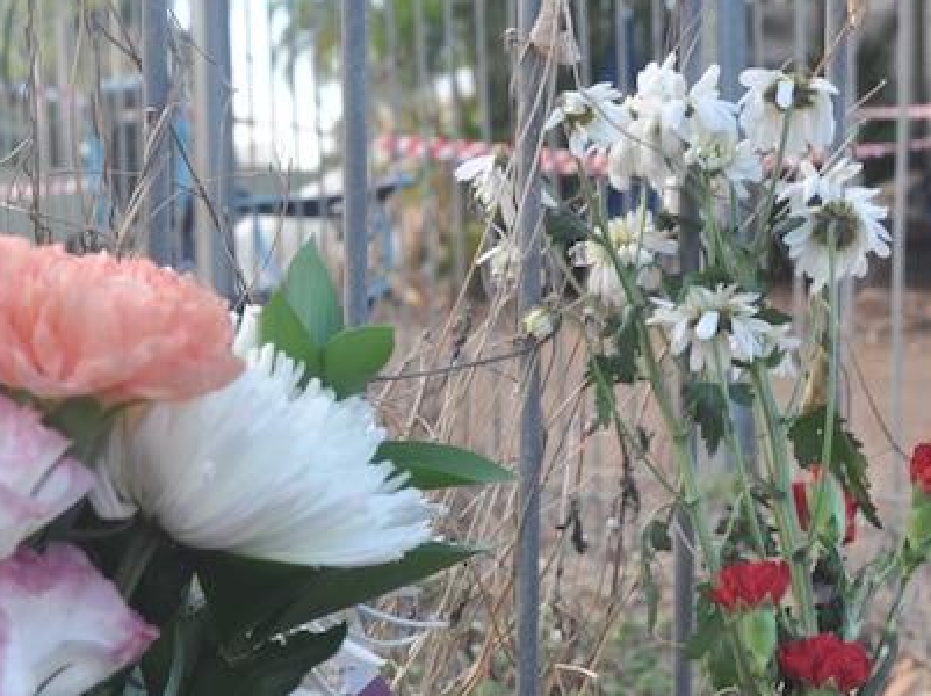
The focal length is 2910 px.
Of the green leaf at 309,588 and the white daisy bunch, the one in front from the camera's view is the green leaf.
The straight-line distance between the white chrysanthemum at 265,472 and the white daisy bunch at 693,209 is 40.6 cm.
In reality, the white daisy bunch is 13.0 cm wide.
